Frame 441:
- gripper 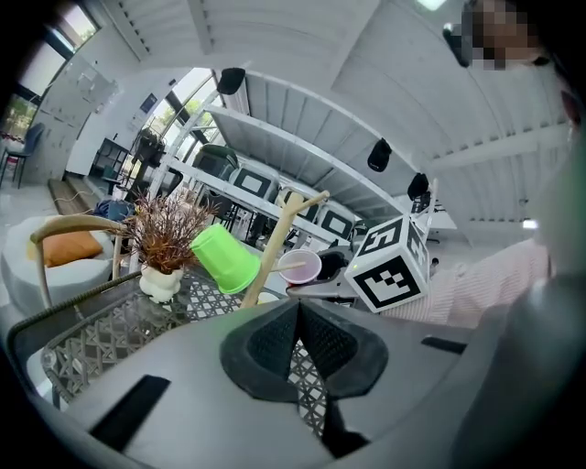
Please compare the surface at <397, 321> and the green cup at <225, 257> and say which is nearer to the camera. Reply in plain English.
The surface at <397, 321>, by the look of it.
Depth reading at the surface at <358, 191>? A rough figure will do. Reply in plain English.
I'd estimate 99 centimetres.
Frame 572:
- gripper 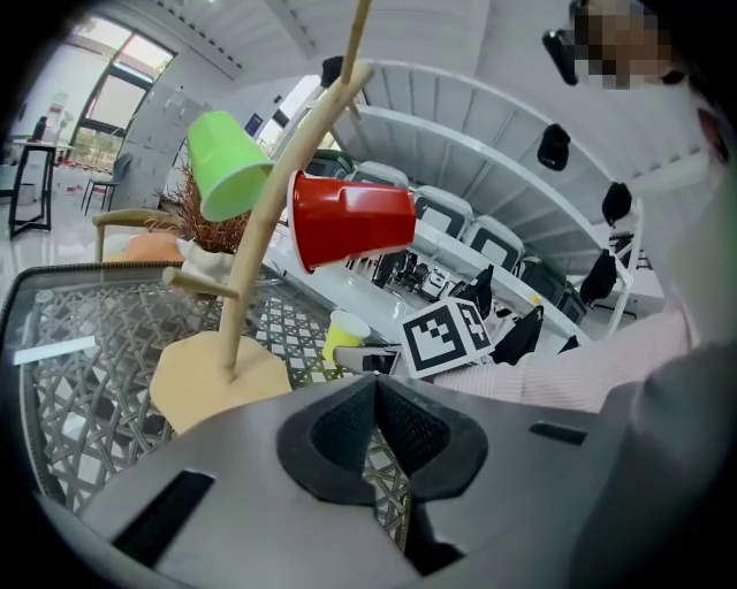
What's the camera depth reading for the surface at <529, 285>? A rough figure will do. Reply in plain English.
Close to 63 centimetres.
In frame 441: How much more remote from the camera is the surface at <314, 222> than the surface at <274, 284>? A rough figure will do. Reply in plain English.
20 centimetres farther.
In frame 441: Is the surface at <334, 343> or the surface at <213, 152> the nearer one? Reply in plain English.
That's the surface at <334, 343>.
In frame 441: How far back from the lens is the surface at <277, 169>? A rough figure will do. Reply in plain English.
Estimated at 125 centimetres.
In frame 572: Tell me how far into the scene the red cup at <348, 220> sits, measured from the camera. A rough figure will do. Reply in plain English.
It's about 10 centimetres away.
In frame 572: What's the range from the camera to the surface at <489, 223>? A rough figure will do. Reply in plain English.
Roughly 67 centimetres.
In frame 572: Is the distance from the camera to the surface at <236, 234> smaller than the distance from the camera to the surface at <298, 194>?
No
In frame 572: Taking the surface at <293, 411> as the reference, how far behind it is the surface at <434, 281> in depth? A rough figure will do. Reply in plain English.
Roughly 528 centimetres.
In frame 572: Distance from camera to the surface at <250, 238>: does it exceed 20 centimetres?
No
